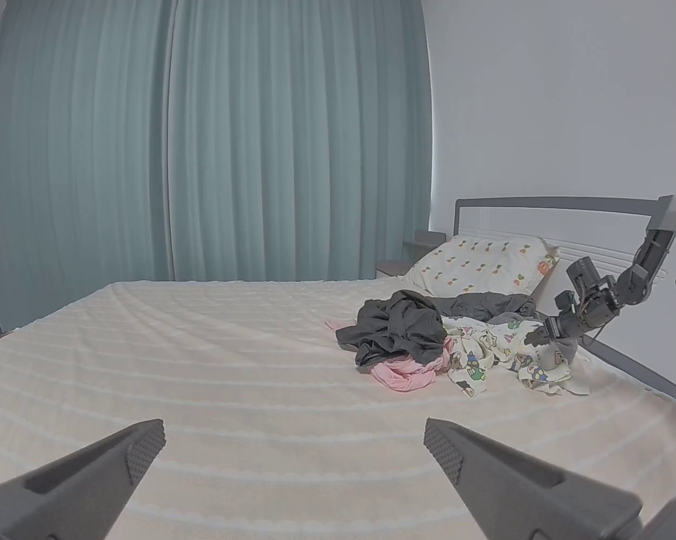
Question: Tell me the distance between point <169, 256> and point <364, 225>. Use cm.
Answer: Approximately 123.8 centimetres.

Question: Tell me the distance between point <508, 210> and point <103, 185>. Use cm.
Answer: Approximately 218.5 centimetres.

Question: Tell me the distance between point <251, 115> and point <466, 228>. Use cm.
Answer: Approximately 136.3 centimetres.

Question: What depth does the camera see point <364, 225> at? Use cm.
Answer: Approximately 180.8 centimetres.

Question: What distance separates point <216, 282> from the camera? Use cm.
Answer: Approximately 135.7 centimetres.

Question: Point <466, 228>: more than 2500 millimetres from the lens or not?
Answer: No.

